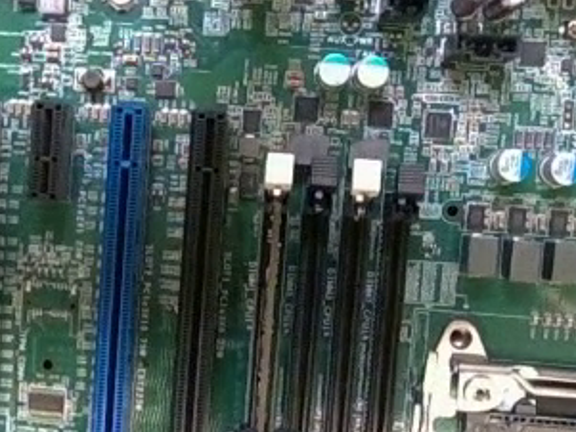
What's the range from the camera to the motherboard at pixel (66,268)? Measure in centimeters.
19.5 cm.

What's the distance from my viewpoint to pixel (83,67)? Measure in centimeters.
19.3 cm.

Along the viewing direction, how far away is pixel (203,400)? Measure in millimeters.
192 mm.

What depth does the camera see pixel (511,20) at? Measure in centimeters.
19.7 cm.

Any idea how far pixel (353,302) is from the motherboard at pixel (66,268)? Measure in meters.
0.076 m.

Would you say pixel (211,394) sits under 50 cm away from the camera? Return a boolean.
True

